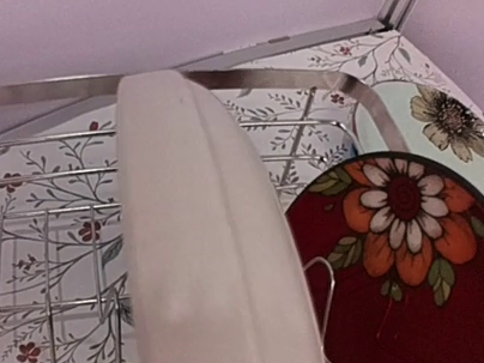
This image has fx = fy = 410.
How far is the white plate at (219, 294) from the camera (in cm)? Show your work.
Physical size ≈ 3.1 cm
Edge pixels: (132, 304), (305, 282)
Size in pixels = √((305 − 132)² + (304 − 282)²) = 174 px
Depth = focal length × physical size / size in pixels = 410 × 3.1 / 174 = 7.3 cm
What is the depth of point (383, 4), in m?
0.502
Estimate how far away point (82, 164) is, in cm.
28.9
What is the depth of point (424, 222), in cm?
15.6
